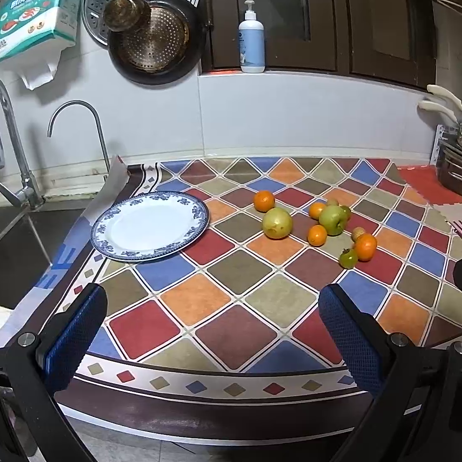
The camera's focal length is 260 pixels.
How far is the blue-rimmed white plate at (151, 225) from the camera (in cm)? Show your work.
True span ≈ 21.6 cm
Edge pixels: (92, 243), (207, 208)
Span in the image = √((207 - 92)² + (243 - 208)²) = 120 px
Depth = focal length × true span / span in the image = 260 × 21.6 / 120 = 46.8 cm
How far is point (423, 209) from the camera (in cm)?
43.4
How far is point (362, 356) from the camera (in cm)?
6.3
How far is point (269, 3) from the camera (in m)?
0.488
